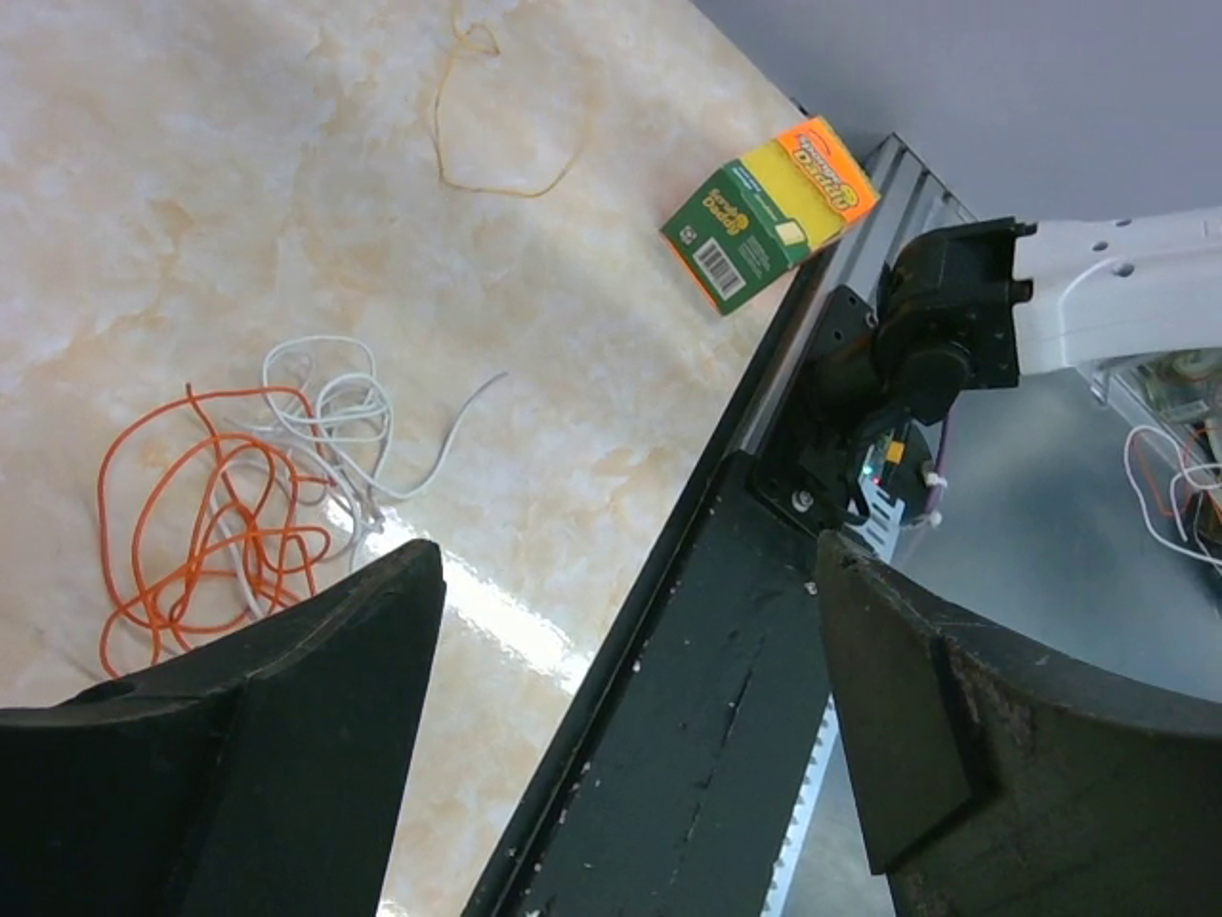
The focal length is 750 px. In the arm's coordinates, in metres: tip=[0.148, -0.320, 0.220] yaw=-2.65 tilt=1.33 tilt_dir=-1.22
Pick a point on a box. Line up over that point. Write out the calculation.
Box: pixel (774, 205)
Spot straight below the gripper: (395, 679)
Gap right in the image: about 0.170 m
Gap up in the image: about 0.270 m
Image right, in the arm's axes = (cos(yaw), sin(yaw)) = (cos(-2.65), sin(-2.65)) = (-0.882, -0.472)
Image up, in the arm's axes = (-sin(yaw), cos(yaw)) = (0.472, -0.882)
Move = gap right * image right + gap up * image up = 0.170 * (-0.882, -0.472) + 0.270 * (0.472, -0.882) = (-0.023, -0.318) m
Goal = tip + move = (0.148, -0.320) + (-0.023, -0.318) = (0.125, -0.638) m
Distance to move = sqrt((-0.023)^2 + (-0.318)^2) = 0.319 m
Lined up to begin with (within 0.02 m)? 0.319 >= 0.02, so no
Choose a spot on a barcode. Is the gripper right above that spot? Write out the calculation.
Barcode: pixel (718, 268)
Spot straight below the gripper: (395, 679)
Gap right in the image: about 0.161 m
Gap up in the image: about 0.253 m
Image right, in the arm's axes = (cos(yaw), sin(yaw)) = (cos(-2.65), sin(-2.65)) = (-0.882, -0.472)
Image up, in the arm's axes = (-sin(yaw), cos(yaw)) = (0.472, -0.882)
Move = gap right * image right + gap up * image up = 0.161 * (-0.882, -0.472) + 0.253 * (0.472, -0.882) = (-0.023, -0.299) m
Goal = tip + move = (0.148, -0.320) + (-0.023, -0.299) = (0.125, -0.619) m
Distance to move = sqrt((-0.023)^2 + (-0.299)^2) = 0.300 m
Lined up (within 0.02 m)? 0.300 >= 0.02, so no
